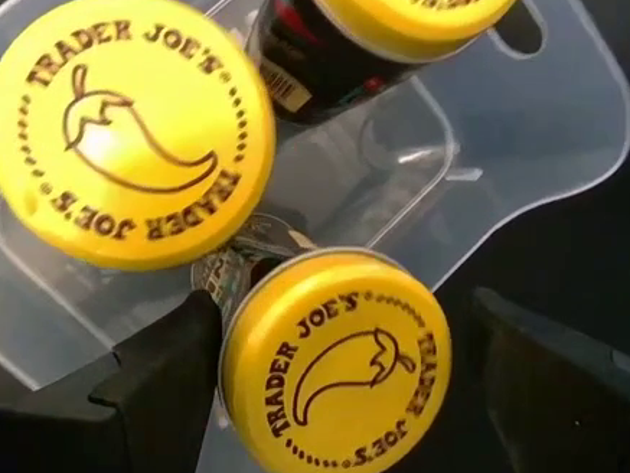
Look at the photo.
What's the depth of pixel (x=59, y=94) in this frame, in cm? About 7.4 cm
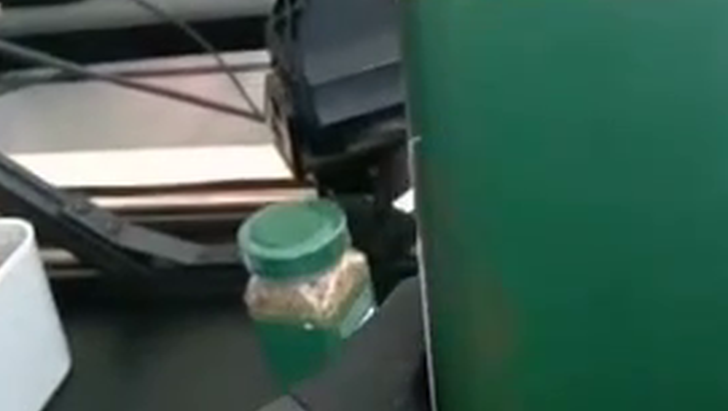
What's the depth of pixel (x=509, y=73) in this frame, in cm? About 7.1 cm
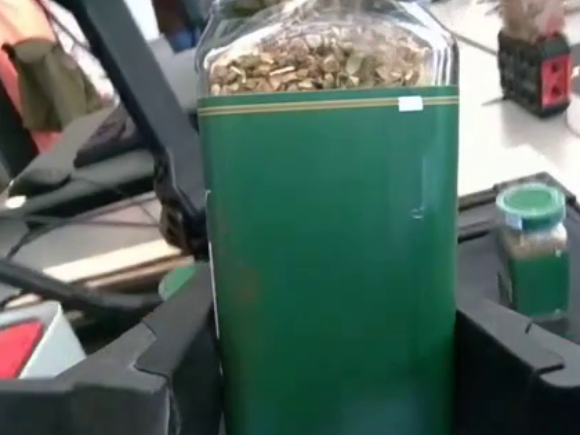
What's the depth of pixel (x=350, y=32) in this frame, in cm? About 7.1 cm
